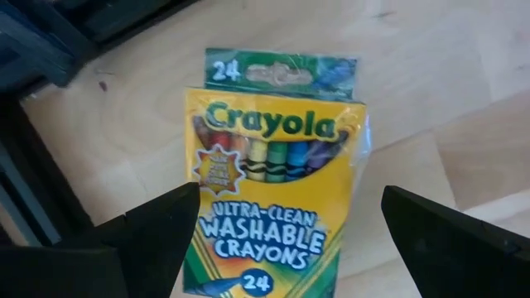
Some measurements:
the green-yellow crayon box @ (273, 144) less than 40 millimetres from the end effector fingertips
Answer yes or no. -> yes
